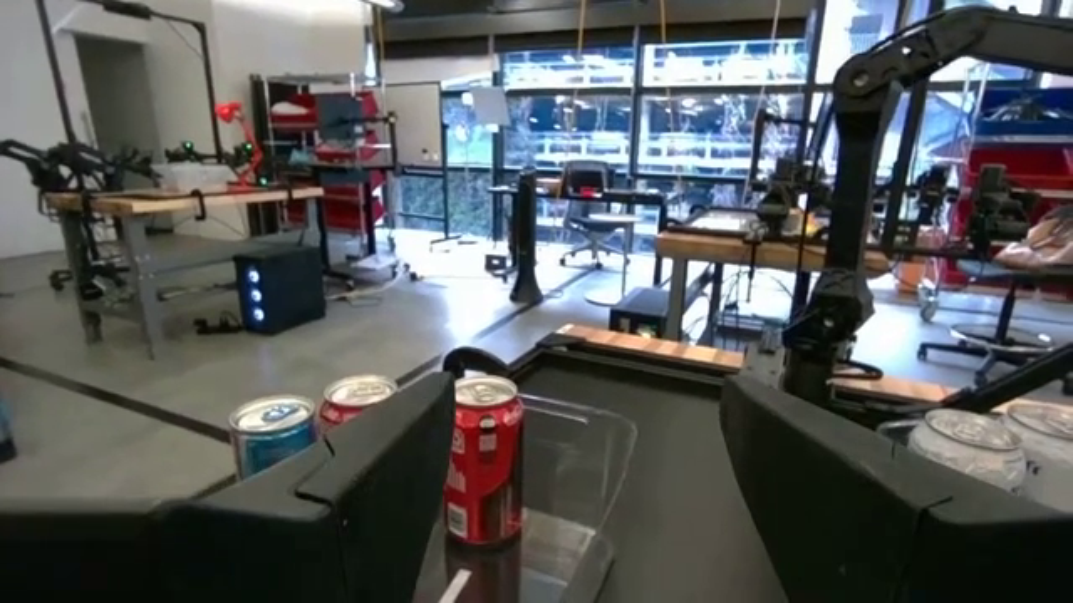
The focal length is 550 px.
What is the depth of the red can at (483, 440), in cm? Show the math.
Physical span ≈ 13.0 cm
Edge pixels: (482, 545), (485, 377)
Apparent span = √((485 - 482)² + (545 - 377)²) = 168 px
Depth = focal length × physical span / apparent span = 550 × 13.0 / 168 = 42.6 cm
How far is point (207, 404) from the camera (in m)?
2.292
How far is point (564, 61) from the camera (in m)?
4.656
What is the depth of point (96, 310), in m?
2.967
